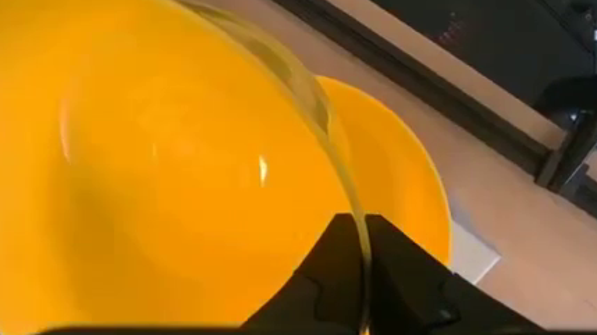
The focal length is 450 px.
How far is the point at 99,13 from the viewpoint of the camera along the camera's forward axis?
0.129m

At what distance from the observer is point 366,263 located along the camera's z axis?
0.086m

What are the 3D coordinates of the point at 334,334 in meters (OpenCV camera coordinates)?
(0.003, 0.013, 0.035)

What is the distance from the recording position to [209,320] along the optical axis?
15.9cm

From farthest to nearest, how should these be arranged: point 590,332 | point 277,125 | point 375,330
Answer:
point 277,125, point 375,330, point 590,332

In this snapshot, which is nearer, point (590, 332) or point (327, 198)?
point (590, 332)

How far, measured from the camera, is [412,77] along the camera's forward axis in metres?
0.315

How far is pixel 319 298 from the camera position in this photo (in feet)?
0.215

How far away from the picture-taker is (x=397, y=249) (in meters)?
0.085

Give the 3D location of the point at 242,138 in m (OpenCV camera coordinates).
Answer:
(-0.017, -0.009, 0.145)

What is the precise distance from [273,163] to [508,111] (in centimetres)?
22.8

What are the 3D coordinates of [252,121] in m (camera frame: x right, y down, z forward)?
(-0.014, -0.014, 0.140)

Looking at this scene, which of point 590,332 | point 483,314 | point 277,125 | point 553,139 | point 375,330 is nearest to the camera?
point 590,332

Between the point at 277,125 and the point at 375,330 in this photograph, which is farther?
the point at 277,125

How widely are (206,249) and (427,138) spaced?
0.205 meters

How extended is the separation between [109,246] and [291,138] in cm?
8.2

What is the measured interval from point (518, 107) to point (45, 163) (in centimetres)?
28.5

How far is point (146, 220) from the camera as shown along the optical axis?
16.5 cm

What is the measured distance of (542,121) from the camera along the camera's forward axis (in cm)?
30.5

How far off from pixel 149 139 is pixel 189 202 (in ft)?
0.084

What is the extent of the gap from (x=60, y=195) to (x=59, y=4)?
0.229 feet

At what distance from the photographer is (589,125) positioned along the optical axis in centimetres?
28.8
